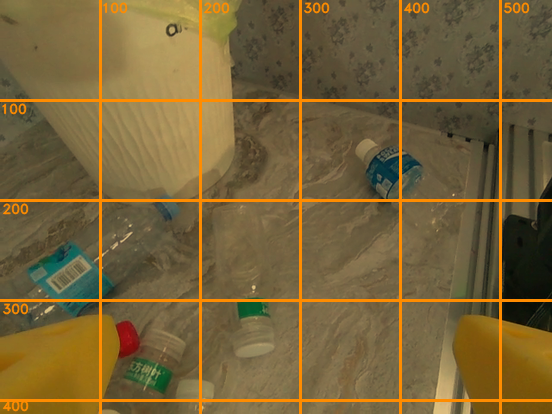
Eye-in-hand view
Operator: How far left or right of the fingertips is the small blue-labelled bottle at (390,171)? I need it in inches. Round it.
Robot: Close to 5 inches right.
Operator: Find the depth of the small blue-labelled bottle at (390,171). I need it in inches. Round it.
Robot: Somewhere near 17 inches.
